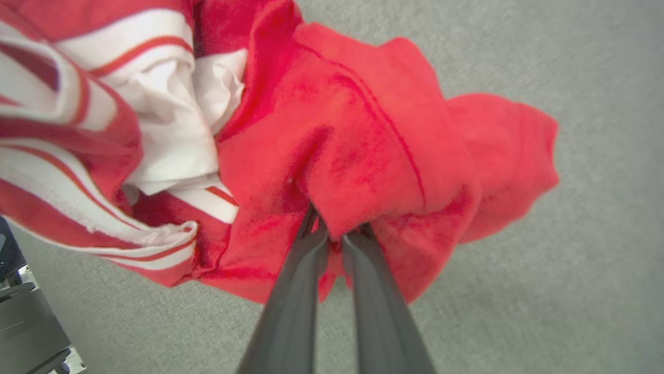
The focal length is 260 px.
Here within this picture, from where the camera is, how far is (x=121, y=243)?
0.332 feet

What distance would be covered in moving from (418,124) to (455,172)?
0.020m

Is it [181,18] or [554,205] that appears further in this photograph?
[554,205]

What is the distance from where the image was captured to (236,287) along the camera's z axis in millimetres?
123

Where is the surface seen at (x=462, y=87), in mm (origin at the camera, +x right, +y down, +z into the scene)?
(73, -56, 142)

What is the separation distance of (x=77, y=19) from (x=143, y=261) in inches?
3.72

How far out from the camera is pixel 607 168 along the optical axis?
0.488 feet

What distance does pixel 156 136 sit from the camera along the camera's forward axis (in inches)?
3.77

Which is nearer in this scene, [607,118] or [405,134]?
[405,134]

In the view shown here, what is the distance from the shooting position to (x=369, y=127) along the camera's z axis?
8.9 centimetres

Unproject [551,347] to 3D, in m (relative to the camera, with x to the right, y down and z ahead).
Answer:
(0.131, 0.096, 0.146)

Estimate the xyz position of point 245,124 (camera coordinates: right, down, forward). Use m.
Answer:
(-0.039, -0.028, 0.114)

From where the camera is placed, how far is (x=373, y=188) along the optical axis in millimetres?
87

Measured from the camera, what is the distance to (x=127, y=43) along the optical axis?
87 millimetres

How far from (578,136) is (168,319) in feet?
0.873

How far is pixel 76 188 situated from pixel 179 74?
0.056 meters

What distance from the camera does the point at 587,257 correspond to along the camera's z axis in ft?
0.482

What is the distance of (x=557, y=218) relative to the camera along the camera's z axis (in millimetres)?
145

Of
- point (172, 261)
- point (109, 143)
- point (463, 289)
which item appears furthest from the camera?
point (463, 289)

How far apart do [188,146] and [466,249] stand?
0.147 meters

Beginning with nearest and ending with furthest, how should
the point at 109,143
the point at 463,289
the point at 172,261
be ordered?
the point at 109,143 → the point at 172,261 → the point at 463,289

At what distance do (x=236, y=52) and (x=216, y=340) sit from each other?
0.155 metres
